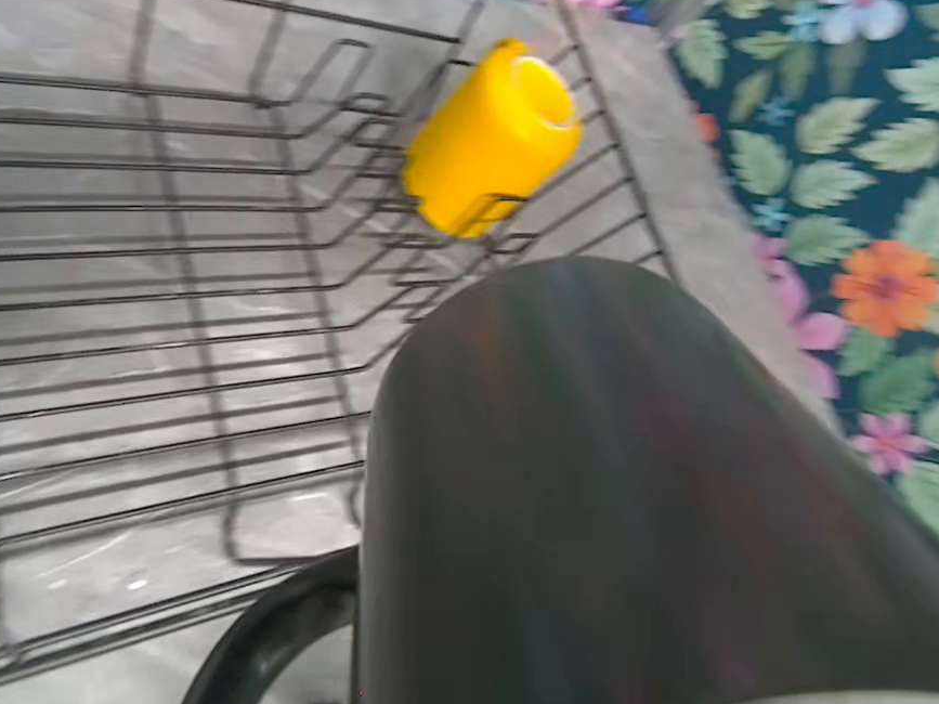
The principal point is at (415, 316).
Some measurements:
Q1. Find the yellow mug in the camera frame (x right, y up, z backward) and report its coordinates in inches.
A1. (2.9, 4.4, -17.0)

